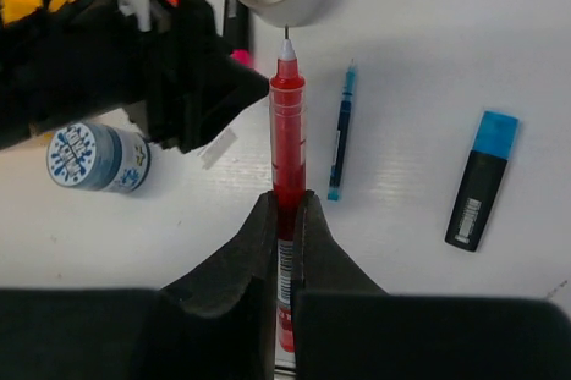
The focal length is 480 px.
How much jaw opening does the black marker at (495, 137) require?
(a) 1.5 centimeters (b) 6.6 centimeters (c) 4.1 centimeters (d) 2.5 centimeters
d
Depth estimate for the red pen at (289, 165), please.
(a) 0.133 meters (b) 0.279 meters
a
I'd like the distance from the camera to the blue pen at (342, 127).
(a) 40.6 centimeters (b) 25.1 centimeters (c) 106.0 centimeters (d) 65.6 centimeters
a
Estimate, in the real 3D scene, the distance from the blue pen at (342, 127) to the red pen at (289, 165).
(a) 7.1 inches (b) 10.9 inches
b
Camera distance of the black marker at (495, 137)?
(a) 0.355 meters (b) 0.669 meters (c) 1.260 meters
a
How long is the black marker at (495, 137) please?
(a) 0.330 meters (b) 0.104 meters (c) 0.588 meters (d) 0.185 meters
b
